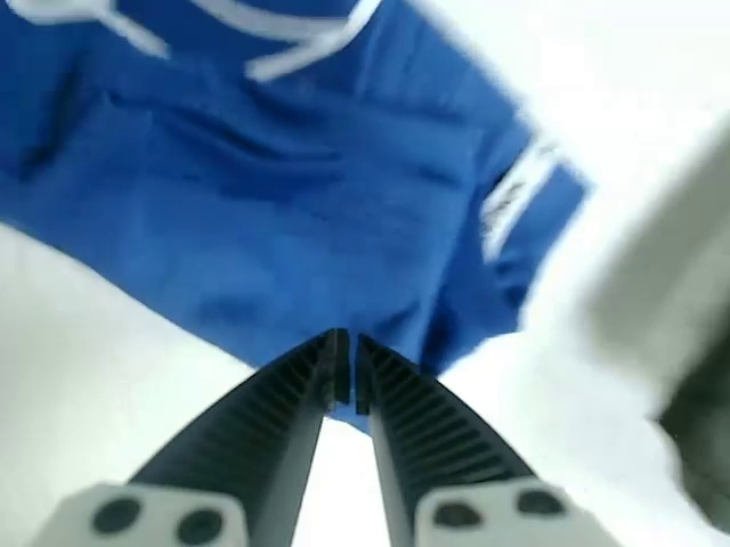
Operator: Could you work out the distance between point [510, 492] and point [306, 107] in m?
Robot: About 0.124 meters.
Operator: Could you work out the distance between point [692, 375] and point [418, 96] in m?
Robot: About 0.118 meters.
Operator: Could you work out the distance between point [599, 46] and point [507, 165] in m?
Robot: About 0.047 meters.
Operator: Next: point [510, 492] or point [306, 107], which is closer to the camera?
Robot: Point [510, 492].
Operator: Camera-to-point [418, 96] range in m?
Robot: About 0.162 meters.
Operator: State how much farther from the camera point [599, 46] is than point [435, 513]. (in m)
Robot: About 0.091 meters.
